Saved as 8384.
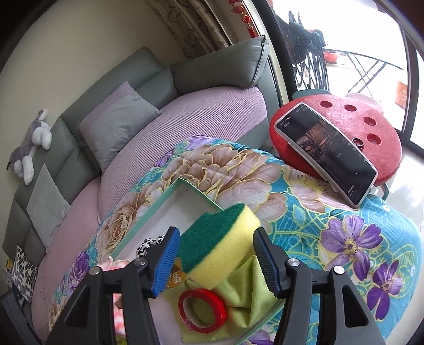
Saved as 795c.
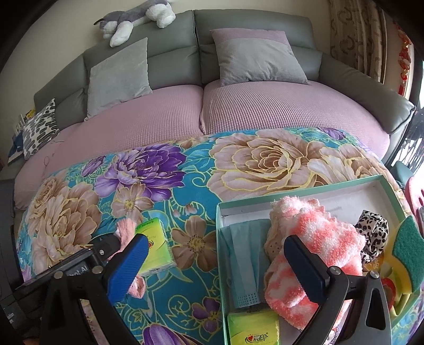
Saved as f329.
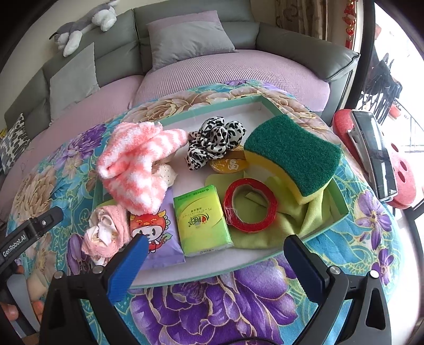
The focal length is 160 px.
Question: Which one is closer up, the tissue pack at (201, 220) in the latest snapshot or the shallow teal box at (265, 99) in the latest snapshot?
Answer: The tissue pack

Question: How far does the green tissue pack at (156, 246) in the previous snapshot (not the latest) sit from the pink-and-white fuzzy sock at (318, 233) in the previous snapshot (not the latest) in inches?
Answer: Roughly 6.3in

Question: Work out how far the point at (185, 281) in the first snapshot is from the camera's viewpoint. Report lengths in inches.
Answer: Roughly 6.8in

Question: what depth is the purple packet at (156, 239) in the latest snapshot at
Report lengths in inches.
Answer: Roughly 5.6in

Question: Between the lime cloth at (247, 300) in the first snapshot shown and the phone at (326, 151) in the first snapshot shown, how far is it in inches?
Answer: Roughly 7.9in

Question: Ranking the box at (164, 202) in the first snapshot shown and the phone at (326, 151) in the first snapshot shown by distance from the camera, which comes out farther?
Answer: The box

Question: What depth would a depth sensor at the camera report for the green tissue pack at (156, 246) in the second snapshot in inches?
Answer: Roughly 6.6in

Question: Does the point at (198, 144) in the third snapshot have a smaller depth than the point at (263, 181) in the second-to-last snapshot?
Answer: Yes

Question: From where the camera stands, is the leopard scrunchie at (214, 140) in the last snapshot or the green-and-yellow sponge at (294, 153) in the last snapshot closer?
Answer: The green-and-yellow sponge

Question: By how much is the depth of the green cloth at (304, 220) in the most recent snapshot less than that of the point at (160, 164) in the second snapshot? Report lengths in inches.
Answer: 5.7in

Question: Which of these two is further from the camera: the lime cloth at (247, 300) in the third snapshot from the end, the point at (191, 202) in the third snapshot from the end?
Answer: The point at (191, 202) in the third snapshot from the end

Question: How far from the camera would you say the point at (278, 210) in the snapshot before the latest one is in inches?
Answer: Roughly 5.6in

